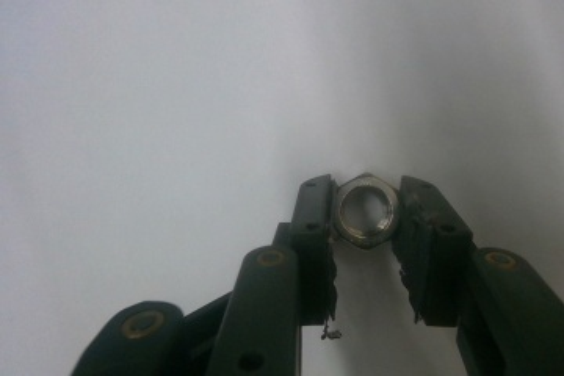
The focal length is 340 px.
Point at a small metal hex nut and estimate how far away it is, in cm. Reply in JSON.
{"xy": [365, 215], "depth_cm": 9.6}
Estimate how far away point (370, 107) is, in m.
0.115
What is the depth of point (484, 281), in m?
0.062
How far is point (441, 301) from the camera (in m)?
0.074
